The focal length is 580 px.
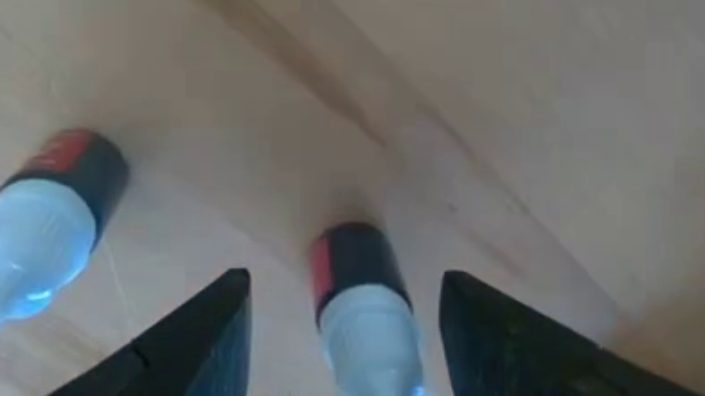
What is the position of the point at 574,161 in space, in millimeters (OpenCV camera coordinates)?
(44, -7, 121)

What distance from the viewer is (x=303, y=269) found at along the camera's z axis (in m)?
0.127

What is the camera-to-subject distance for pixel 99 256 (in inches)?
4.80

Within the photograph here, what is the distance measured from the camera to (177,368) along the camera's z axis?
0.062 metres

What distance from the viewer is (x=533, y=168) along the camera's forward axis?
0.120 meters

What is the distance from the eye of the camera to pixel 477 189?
122 millimetres

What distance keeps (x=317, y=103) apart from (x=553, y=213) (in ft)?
0.179

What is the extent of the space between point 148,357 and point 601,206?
98 millimetres

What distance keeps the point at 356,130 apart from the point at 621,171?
54 mm

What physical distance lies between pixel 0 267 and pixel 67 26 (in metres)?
0.047

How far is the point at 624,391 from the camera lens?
0.210 feet

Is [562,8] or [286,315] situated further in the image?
[286,315]

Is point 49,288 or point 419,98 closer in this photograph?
point 49,288

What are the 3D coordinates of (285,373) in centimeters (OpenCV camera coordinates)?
(-1.7, 4.2, 14.0)

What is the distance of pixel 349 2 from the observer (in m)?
0.103

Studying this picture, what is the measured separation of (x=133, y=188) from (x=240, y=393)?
1.92 inches

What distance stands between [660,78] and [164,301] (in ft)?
0.364

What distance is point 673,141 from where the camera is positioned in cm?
12.0

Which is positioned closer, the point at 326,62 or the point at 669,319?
the point at 326,62

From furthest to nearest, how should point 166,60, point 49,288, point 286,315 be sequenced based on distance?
point 286,315 > point 166,60 > point 49,288

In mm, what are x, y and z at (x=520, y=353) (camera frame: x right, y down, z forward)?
(22, 21, 81)

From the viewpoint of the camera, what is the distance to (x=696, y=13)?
0.109 metres

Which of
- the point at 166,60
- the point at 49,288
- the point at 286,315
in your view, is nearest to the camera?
the point at 49,288
